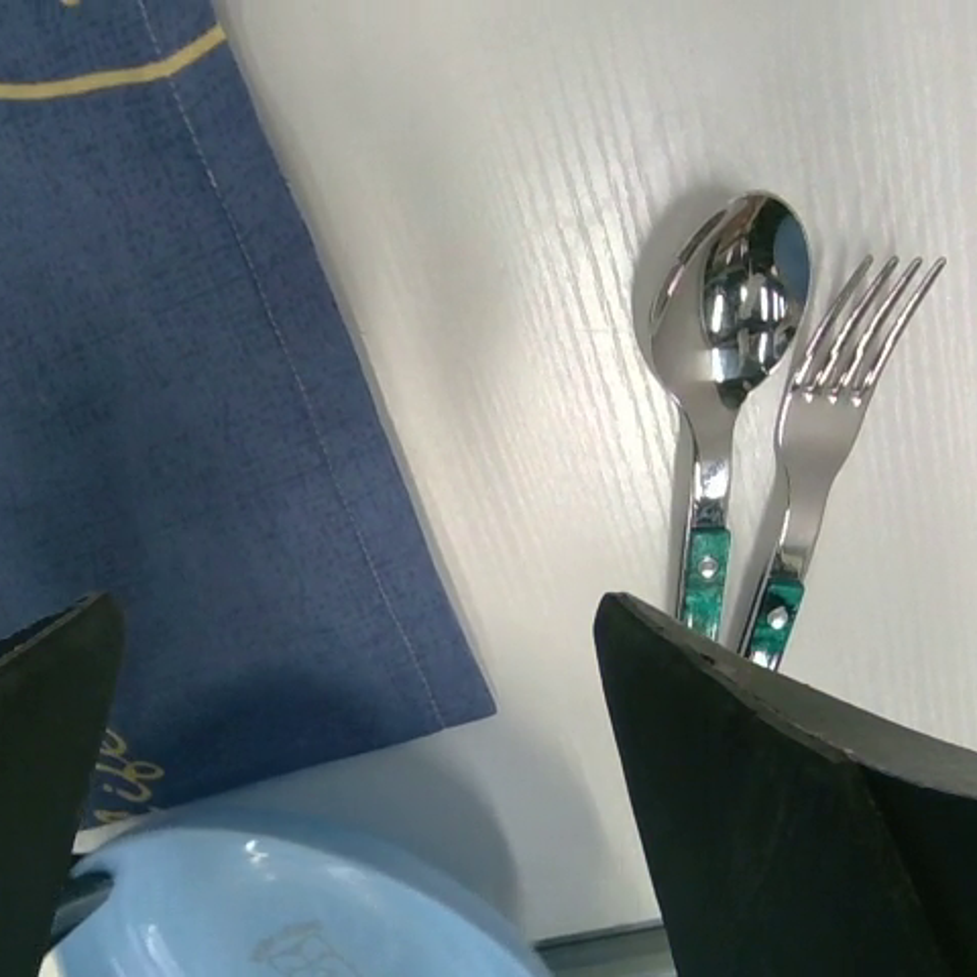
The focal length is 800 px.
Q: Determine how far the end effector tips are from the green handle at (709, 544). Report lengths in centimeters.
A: Approx. 14.7 centimeters.
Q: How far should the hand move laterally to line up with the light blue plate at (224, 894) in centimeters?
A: 5.5 centimeters to the left.
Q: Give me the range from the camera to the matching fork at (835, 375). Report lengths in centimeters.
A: Approx. 23.4 centimeters.
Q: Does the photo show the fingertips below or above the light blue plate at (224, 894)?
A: Above.
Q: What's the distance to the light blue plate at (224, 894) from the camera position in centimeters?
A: Approx. 30.8 centimeters.
